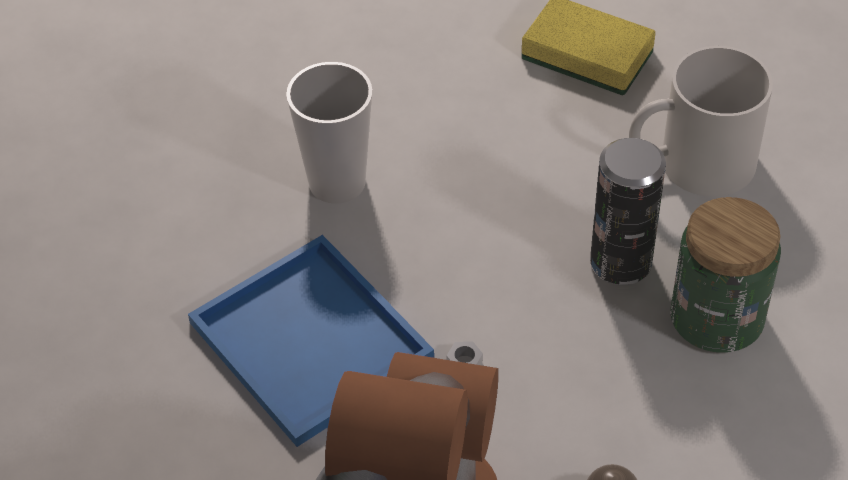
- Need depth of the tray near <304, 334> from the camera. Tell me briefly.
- The distance between the lens and the tray near <304, 334> is 4.6 ft.
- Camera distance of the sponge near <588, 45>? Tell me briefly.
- The z-distance from the camera to the sponge near <588, 45> is 5.1 ft.
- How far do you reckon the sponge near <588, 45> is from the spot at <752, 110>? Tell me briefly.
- The distance separating the sponge near <588, 45> and the spot at <752, 110> is roughly 0.7 ft.
